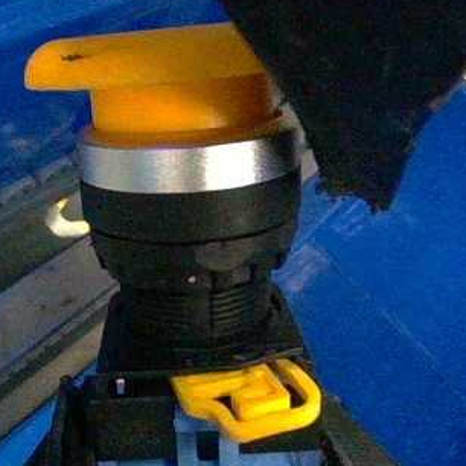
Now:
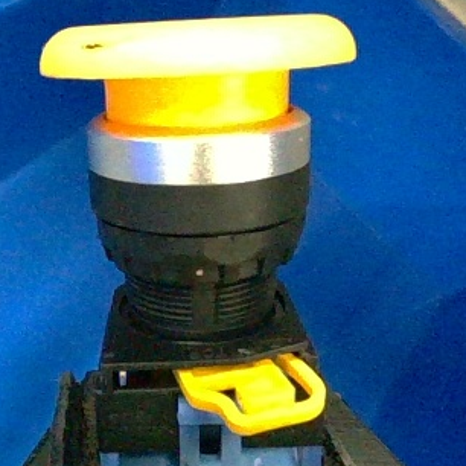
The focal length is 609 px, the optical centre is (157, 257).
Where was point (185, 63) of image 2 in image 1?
moved
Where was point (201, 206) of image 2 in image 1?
moved
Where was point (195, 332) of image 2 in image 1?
moved
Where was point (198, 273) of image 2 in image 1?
moved
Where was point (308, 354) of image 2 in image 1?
on the gripper
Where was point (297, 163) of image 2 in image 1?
moved
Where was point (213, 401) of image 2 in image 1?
moved
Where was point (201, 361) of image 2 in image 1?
moved
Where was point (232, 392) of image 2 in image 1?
moved
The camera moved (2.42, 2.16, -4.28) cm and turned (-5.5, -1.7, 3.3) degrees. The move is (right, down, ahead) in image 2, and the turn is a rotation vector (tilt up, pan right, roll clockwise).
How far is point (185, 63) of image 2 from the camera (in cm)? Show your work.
Match in image 1: it moved, so can't triangulate
Estimated depth ≈ 6.6 cm
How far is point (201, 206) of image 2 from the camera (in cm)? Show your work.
Match in image 1: it moved, so can't triangulate
Estimated depth ≈ 7.2 cm
